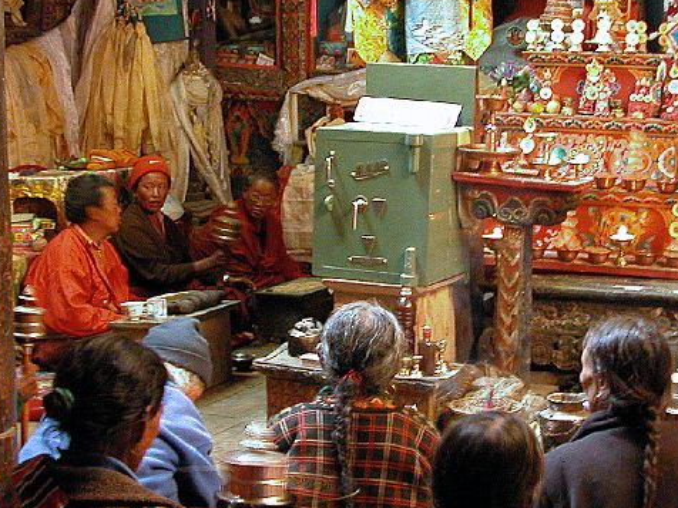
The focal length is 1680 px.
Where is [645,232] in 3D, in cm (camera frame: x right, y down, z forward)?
(152, -11, 829)

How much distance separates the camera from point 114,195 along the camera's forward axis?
23.0 ft

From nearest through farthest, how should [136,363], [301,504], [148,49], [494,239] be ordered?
[136,363] < [301,504] < [494,239] < [148,49]

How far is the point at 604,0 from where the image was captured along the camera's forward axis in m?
8.56

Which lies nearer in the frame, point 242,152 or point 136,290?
point 136,290

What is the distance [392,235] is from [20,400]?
245cm

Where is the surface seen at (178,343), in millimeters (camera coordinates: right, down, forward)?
(-519, 291, 5488)

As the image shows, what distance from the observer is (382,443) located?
154 inches

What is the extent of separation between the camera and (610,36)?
8.49m

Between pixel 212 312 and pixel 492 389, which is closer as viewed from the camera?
pixel 492 389

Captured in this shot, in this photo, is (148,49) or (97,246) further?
(148,49)

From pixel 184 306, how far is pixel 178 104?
3.46 meters

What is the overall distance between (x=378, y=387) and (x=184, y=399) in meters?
0.54

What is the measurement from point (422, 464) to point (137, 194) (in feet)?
17.8

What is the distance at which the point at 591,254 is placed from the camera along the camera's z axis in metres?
8.26

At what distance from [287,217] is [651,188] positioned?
2.41m

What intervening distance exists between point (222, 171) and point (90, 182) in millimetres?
4922

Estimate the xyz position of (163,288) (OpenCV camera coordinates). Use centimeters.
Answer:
(-93, 18, 898)

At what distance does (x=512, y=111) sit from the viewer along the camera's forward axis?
27.6ft

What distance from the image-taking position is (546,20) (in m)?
8.71

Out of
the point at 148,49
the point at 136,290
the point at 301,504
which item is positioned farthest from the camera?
the point at 148,49

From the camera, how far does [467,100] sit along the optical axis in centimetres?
715

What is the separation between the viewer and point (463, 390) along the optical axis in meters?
6.27
